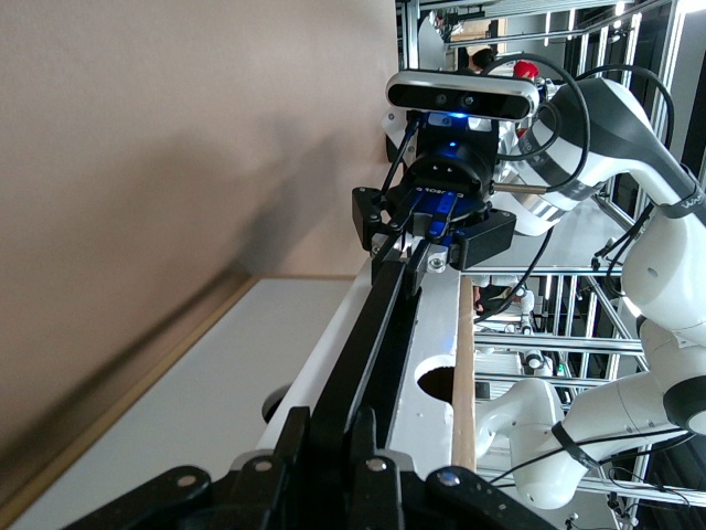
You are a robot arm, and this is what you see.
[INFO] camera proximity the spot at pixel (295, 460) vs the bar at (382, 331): The spot at pixel (295, 460)
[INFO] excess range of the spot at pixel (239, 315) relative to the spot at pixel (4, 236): 6 inches
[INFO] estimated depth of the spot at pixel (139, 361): 11 inches
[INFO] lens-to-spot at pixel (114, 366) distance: 10 inches
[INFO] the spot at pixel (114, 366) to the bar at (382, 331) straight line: 7 inches
